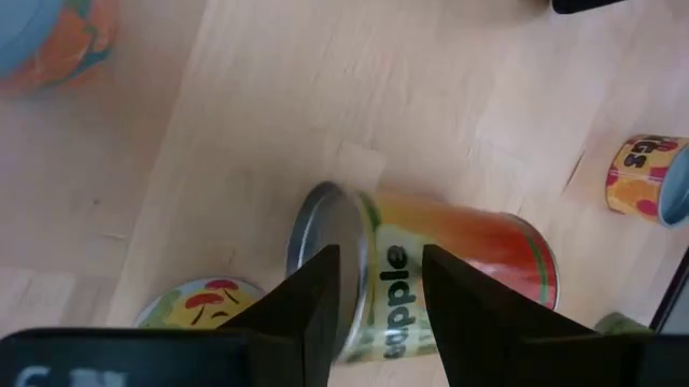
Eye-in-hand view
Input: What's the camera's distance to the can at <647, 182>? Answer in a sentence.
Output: It's about 23 cm away.
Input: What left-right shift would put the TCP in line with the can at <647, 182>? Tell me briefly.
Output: Looks like 19 cm right.
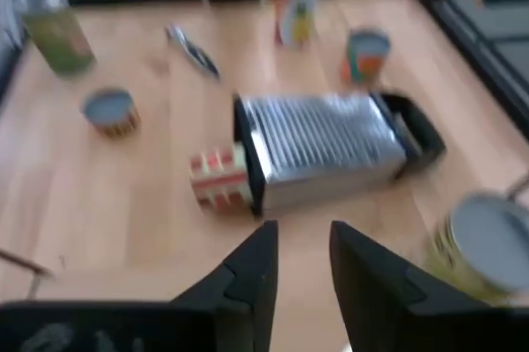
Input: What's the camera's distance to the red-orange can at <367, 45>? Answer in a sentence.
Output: It's about 47 cm away.
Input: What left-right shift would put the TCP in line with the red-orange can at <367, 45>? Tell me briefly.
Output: Looks like 13 cm right.
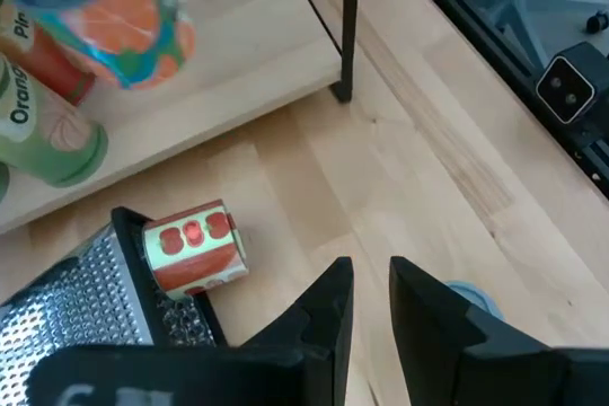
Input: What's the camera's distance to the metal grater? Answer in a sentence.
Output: It's about 24 cm away.
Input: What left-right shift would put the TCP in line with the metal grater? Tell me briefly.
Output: Looks like 18 cm left.
